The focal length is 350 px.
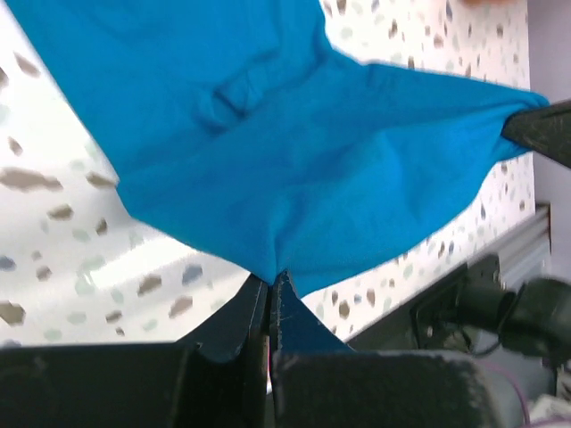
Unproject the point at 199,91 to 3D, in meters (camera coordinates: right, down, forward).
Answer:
(-0.067, -0.091, 0.252)

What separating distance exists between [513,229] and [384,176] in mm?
497

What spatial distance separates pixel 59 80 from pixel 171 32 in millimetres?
81

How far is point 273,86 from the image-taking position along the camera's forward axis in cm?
27.9

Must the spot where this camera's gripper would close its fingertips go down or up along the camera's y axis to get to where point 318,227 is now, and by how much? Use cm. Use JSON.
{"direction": "up", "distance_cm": 1.9}

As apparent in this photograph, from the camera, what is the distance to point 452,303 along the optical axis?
45.8 centimetres

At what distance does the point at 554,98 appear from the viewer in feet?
1.78

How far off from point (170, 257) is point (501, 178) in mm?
500

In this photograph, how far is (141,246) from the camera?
25.0cm

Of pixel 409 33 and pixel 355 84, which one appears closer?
pixel 355 84

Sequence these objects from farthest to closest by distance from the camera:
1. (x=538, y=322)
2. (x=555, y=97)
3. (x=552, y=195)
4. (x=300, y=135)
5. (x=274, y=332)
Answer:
(x=552, y=195) → (x=555, y=97) → (x=538, y=322) → (x=300, y=135) → (x=274, y=332)

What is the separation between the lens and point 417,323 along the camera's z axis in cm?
42.5

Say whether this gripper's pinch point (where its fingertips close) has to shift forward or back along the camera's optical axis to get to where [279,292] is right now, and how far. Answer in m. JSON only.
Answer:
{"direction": "back", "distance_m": 0.039}

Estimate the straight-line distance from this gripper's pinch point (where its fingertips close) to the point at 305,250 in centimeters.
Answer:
1.8

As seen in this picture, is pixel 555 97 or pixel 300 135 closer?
pixel 300 135

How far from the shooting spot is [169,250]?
0.859 feet

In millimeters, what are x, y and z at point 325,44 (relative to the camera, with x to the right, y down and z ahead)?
(30, -153, 307)

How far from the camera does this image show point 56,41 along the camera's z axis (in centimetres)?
21.0

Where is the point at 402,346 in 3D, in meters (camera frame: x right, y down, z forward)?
(0.137, 0.159, 0.424)

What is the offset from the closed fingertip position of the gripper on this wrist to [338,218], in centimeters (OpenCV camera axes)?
(3.0, -2.4, 1.5)

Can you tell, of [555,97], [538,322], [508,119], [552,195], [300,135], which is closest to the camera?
[508,119]

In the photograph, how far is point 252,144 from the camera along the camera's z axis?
9.43 inches

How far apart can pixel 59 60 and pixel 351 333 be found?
347mm

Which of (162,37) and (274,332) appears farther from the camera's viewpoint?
(162,37)

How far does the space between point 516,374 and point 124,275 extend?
668mm

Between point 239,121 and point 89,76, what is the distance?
100 millimetres

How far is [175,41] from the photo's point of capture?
244 millimetres
